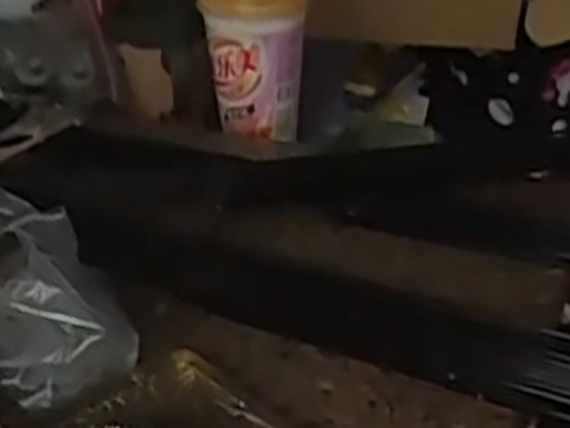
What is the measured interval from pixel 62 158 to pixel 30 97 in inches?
3.26

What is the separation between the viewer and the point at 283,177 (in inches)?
23.81

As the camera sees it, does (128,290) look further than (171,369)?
Yes

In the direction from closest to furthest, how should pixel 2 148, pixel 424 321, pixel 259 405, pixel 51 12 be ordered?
pixel 259 405 < pixel 424 321 < pixel 2 148 < pixel 51 12

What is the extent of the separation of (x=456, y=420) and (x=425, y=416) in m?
0.013

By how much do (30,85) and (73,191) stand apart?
15.9 centimetres

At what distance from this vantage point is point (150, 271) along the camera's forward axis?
55.0 centimetres

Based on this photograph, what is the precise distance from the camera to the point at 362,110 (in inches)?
45.25

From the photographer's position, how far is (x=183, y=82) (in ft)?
2.756

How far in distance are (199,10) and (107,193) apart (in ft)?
0.711

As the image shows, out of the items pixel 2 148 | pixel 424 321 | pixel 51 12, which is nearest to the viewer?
pixel 424 321

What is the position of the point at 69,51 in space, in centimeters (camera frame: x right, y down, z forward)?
(-16.2, -12.2, 76.8)

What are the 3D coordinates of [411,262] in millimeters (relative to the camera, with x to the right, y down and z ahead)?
(66, 25, 544)

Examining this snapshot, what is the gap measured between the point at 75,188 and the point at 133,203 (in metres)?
0.060

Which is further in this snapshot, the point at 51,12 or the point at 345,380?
the point at 51,12

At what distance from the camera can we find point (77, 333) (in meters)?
0.430

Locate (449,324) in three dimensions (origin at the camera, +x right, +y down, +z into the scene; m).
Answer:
(0.080, 0.053, 0.499)

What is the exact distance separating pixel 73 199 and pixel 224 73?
20.8 centimetres

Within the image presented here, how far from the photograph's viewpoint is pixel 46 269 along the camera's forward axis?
449mm

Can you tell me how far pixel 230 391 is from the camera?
1.500 feet

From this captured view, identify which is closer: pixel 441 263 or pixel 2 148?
pixel 441 263

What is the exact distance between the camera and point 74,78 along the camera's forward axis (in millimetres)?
759

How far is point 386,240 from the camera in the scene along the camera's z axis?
0.565 meters
